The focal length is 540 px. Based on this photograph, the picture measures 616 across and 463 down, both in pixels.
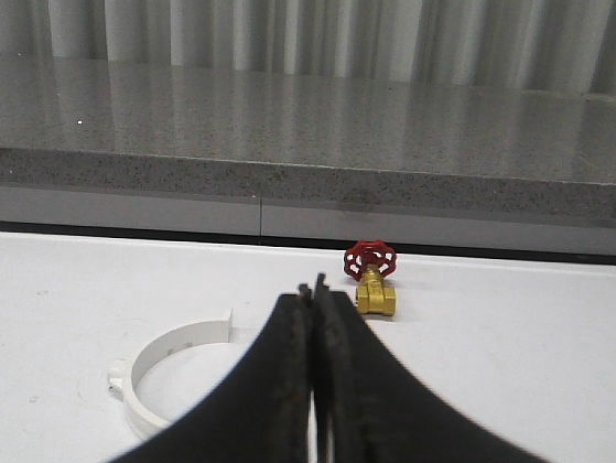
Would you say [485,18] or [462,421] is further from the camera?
[485,18]

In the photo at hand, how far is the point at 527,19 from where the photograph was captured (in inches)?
41.56

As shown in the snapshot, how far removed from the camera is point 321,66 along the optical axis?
44.17 inches

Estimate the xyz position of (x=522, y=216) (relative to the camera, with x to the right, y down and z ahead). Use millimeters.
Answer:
(231, -16, 582)

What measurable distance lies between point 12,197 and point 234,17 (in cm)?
63.3

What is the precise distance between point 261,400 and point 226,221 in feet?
1.734

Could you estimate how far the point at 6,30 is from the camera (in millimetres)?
1111

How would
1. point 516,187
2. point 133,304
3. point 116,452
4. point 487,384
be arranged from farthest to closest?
point 516,187 > point 133,304 > point 487,384 > point 116,452

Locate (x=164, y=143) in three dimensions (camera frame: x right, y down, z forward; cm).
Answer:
(-15.8, -9.7, 59.2)

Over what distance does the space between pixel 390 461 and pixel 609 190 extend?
1.929ft

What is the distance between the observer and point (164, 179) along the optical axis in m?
0.569

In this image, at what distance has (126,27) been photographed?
108.9cm

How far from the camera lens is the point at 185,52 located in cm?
109.3

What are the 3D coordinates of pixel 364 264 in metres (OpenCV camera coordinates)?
(0.055, 0.031, 0.527)

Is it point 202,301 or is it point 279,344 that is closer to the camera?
point 279,344

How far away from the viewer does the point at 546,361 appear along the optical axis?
445mm

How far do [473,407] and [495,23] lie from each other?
36.07 inches

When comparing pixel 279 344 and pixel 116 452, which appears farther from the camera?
pixel 116 452

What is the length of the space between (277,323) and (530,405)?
34.7 centimetres

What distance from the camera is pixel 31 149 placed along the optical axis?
556 mm

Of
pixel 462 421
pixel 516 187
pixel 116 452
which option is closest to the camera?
pixel 462 421

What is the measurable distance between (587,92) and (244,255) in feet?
2.928

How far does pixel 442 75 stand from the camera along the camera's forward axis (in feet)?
3.689
